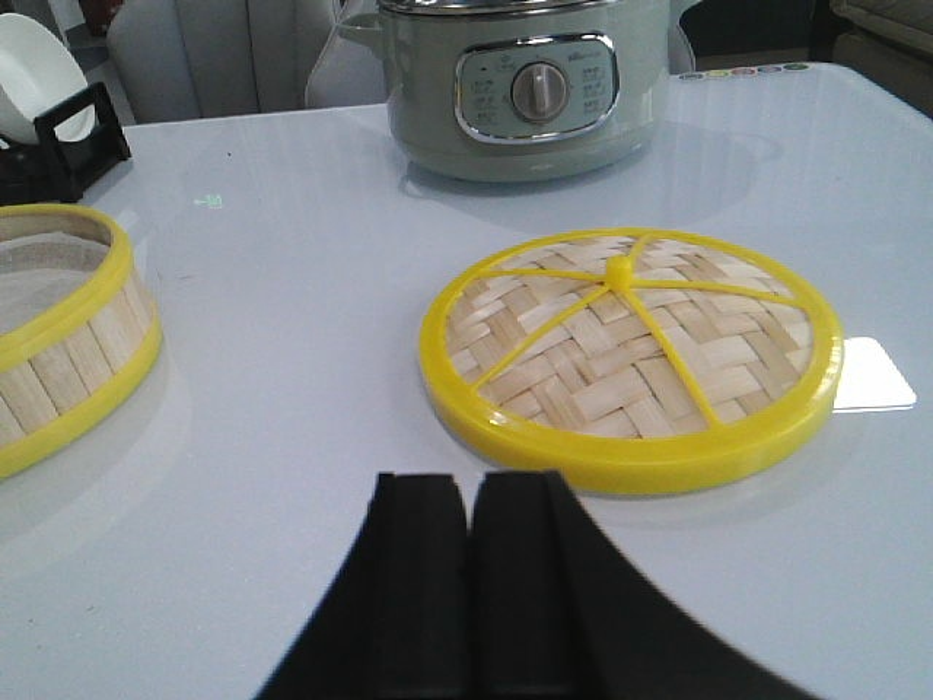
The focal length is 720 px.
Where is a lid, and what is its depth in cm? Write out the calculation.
Location: (636, 360)
Edges: (422, 360), (840, 360)
Size in the image = 840 − 422 = 418 px
True size ≈ 20.5 cm
Distance from the camera = focal length × true size ÷ size in the image = 720 × 20.5 ÷ 418 = 35.3 cm
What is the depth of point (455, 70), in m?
0.536
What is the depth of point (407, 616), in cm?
8.1
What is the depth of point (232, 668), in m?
0.265
